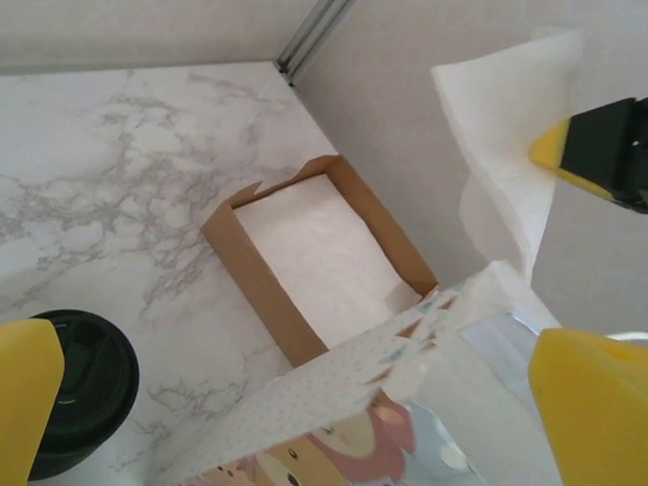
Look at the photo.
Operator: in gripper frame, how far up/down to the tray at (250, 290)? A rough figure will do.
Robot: 23 cm down.
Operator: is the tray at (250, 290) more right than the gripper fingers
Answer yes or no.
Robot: No
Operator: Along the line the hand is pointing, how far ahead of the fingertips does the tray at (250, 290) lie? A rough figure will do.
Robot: Roughly 29 cm.
